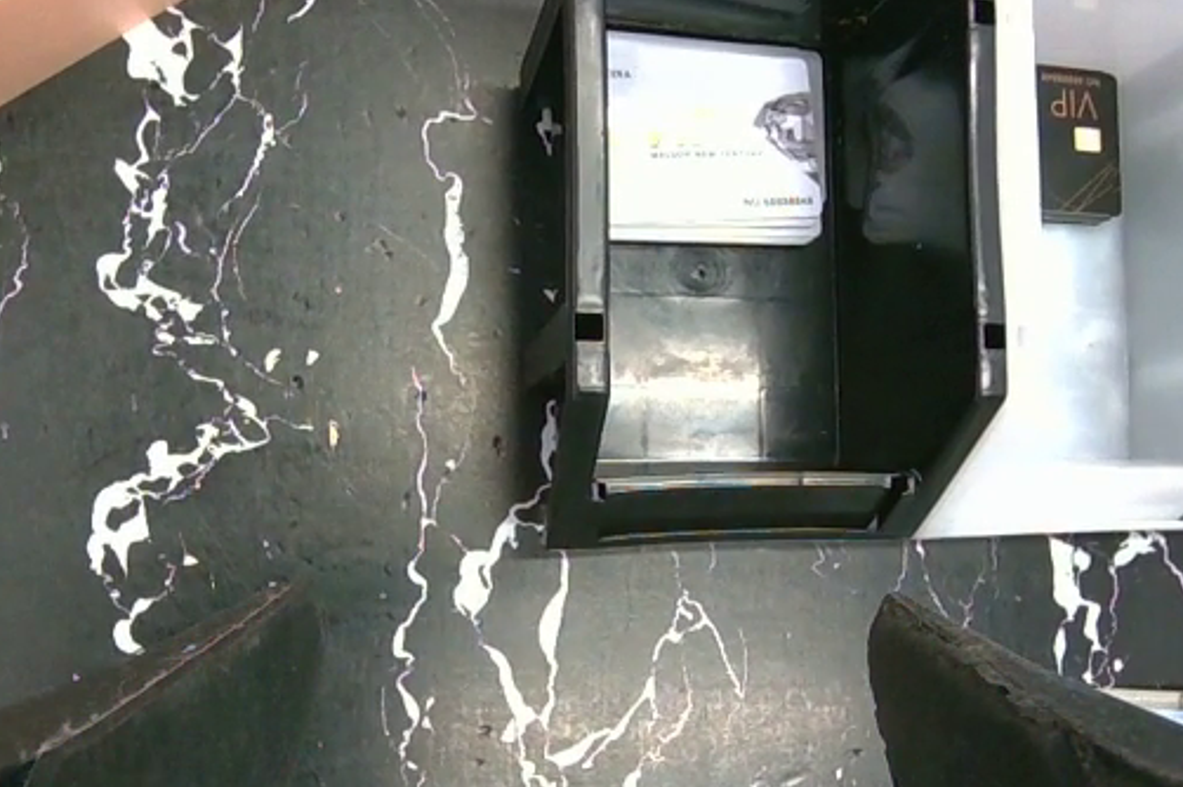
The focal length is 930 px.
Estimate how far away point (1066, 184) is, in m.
0.334
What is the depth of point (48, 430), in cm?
26.7
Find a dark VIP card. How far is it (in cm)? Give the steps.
Location: (1078, 97)
Edges: (1077, 68), (1081, 223)
Apparent size = sqrt((1081 - 1077)^2 + (223 - 68)^2) = 155 px
Real size ≈ 5.7 cm
Depth = focal length * real size / apparent size = 930 * 5.7 / 155 = 34.2 cm
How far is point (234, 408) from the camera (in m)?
0.278
